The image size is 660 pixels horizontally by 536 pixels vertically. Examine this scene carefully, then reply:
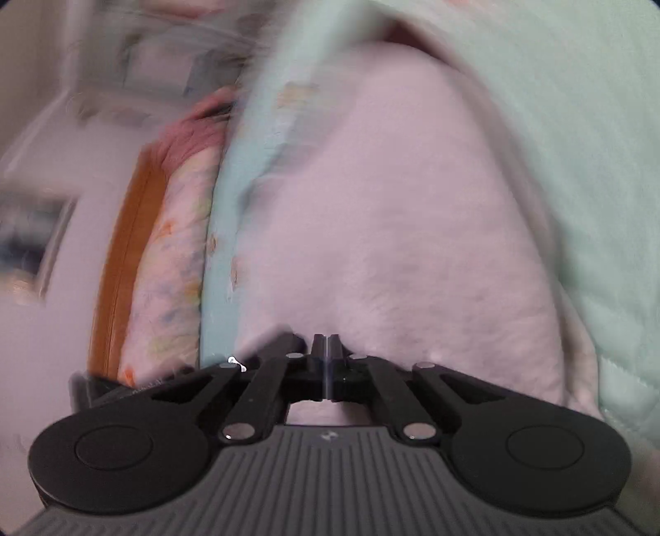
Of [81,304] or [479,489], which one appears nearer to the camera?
[479,489]

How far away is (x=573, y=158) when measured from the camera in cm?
9.7

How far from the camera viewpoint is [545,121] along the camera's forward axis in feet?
0.364

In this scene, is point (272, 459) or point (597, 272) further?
point (597, 272)

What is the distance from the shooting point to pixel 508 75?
0.131 meters

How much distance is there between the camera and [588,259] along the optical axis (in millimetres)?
92

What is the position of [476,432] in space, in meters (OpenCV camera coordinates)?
(0.030, 0.034, 0.053)

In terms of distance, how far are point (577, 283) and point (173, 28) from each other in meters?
2.704

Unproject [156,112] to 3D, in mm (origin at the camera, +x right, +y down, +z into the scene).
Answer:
(-1585, -1418, 2161)

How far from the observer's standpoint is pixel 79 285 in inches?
53.75

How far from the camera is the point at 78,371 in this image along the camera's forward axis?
3.923 ft

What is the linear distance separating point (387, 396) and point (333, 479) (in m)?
0.029

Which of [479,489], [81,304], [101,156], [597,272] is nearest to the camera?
[479,489]

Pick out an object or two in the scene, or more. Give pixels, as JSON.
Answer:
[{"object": "patterned sheet", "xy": [173, 256]}, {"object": "bedspread", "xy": [597, 123]}]

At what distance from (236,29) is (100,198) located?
1574mm

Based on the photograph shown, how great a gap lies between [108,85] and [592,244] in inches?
125.38

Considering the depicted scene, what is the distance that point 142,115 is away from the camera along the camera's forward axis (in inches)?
81.52

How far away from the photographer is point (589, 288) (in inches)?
3.56
